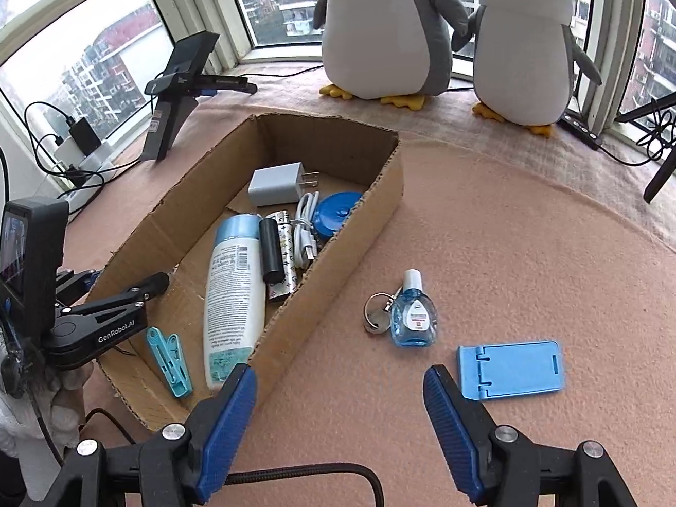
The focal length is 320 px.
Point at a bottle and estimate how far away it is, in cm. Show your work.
Position in the image: (413, 311)
Edge pixels: (392, 308), (434, 308)
Size in pixels = 434 - 392 = 42 px
Actual size ~ 2.8 cm
Distance = focal length * actual size / size in pixels = 320 * 2.8 / 42 = 21.3 cm
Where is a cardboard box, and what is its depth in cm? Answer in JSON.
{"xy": [353, 156], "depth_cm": 26.0}
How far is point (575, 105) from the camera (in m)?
0.310
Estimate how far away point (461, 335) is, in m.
0.206
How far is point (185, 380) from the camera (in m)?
0.206
